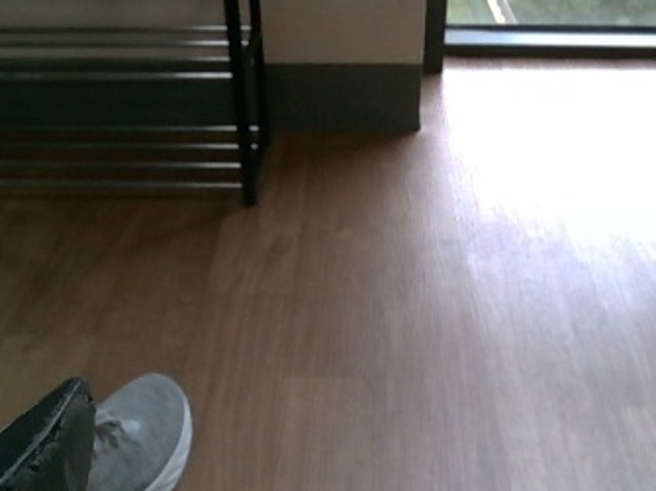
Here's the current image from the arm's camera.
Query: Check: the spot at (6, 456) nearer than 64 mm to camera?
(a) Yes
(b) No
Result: b
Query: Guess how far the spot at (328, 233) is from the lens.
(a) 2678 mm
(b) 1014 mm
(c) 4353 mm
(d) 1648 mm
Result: b
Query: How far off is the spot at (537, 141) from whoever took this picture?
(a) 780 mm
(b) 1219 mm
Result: b
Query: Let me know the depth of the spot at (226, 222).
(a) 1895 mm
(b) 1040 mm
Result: b
